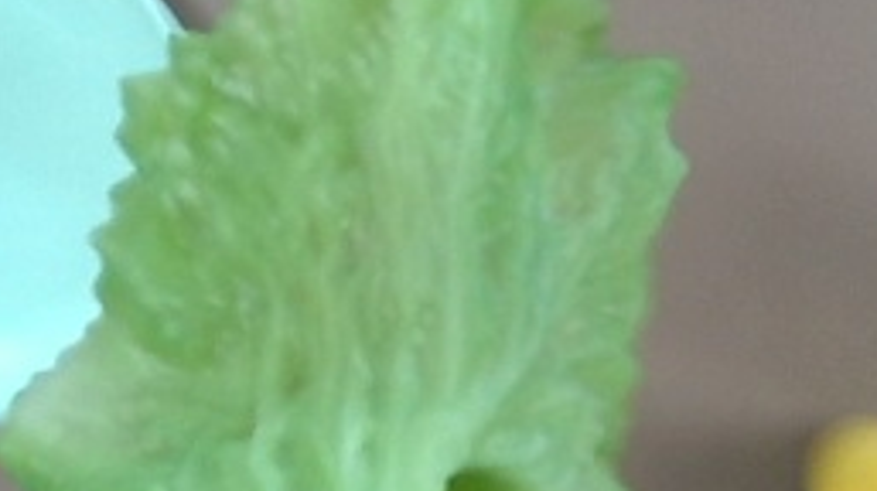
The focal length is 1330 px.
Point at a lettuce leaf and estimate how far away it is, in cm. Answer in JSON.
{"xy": [353, 376], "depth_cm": 13.6}
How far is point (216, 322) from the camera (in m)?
0.14
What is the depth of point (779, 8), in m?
0.48
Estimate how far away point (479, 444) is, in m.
0.14
